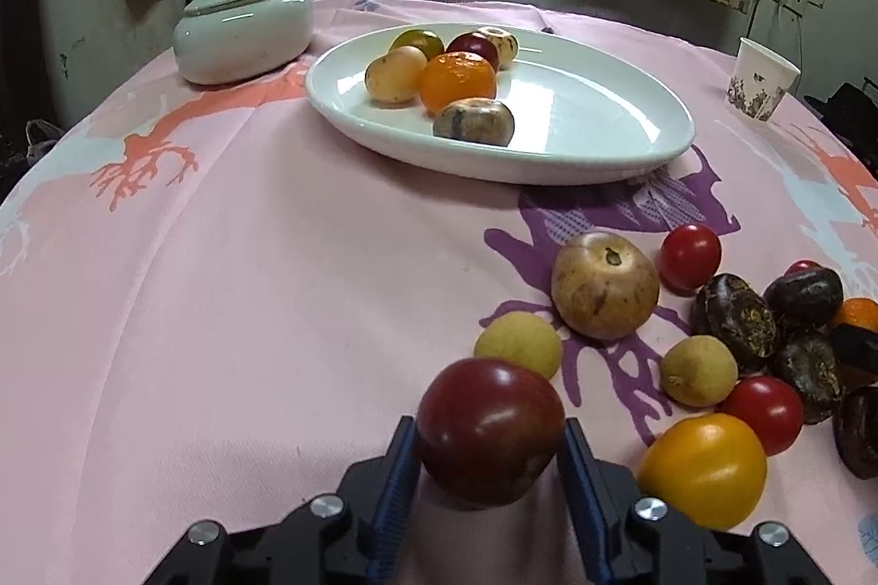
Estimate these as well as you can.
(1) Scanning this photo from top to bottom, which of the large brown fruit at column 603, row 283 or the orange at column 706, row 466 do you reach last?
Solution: the orange
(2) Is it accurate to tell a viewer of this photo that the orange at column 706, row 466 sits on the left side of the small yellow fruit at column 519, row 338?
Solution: no
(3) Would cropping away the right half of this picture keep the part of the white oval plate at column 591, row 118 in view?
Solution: no
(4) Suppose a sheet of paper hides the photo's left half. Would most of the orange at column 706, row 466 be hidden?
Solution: no
